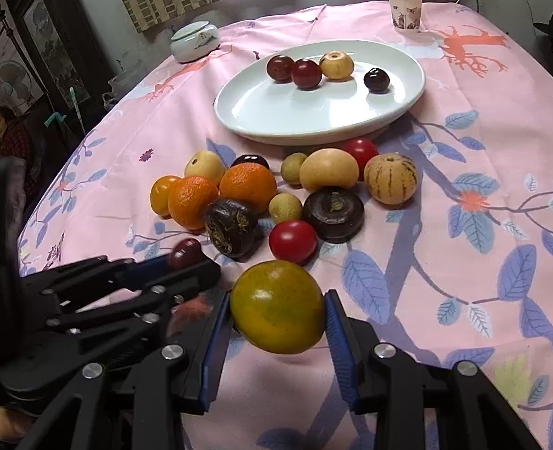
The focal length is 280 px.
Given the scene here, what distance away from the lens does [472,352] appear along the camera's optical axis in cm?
11.8

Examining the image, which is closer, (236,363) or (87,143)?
(236,363)

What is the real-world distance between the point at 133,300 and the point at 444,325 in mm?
172

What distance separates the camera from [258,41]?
0.550 meters

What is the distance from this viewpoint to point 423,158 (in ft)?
0.721

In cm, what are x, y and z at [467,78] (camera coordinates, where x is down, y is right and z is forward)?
(-19.4, 25.1, 27.1)

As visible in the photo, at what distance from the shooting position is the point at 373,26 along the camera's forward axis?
450 millimetres

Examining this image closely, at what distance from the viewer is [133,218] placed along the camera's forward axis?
287mm

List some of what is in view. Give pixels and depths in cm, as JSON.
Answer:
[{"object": "yellow-green fruit", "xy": [278, 306], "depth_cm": 10.2}]

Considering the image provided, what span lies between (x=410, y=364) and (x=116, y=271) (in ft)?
0.570

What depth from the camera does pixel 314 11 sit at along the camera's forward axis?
0.593 meters

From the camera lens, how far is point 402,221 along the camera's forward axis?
0.190 metres

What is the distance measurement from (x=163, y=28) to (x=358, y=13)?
115.9cm

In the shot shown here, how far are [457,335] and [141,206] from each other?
1.045 feet

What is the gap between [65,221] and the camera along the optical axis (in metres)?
0.339

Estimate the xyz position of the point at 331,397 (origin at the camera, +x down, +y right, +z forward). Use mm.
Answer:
(84, 27, 118)

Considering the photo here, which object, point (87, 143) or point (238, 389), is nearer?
point (238, 389)
